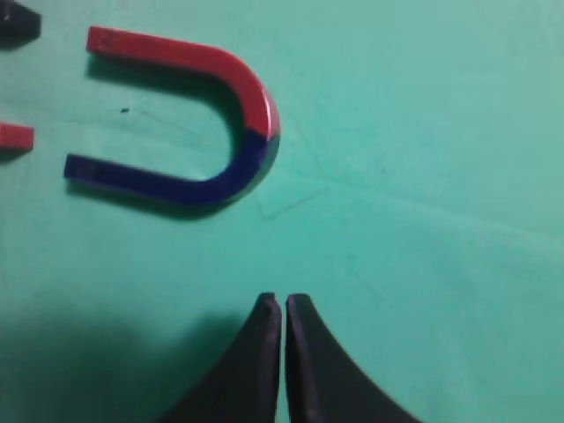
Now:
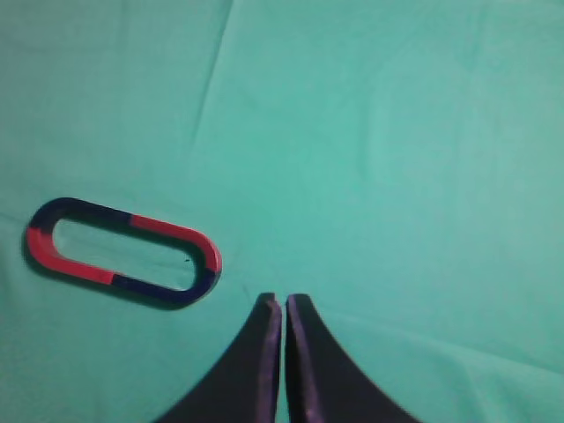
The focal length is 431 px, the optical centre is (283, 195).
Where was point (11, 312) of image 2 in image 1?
out of view
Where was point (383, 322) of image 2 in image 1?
[523, 209]
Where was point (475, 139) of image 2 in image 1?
out of view
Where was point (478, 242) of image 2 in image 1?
out of view
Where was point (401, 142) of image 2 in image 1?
out of view
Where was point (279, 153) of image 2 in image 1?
out of view
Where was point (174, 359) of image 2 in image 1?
[137, 271]
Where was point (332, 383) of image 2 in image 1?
on the gripper
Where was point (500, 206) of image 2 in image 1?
out of view
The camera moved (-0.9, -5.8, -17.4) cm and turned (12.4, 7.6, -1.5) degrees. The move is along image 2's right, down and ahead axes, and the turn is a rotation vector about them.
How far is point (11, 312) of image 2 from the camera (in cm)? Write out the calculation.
Match in image 1: out of view, so can't triangulate
Depth ≈ 36.9 cm
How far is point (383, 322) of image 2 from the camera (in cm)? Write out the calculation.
Match in image 1: (523, 209)
Lens distortion: small
Without the rotation = (523, 209) rotated by (-12.4, -7.6, 1.5) degrees = (457, 306)
Disparity in x = 457 − 383 = 74 px
Pixels from centre = 457 − 283 = 174 px
Depth = (focal length × move right − pixels from centre × move ahead) ÷ disparity = (431 × (-0.9) − 174 × (-17.4)) ÷ 74 = (-387.9 − (-3027.6)) ÷ 74 = 2639.7 ÷ 74 = 35.7 cm
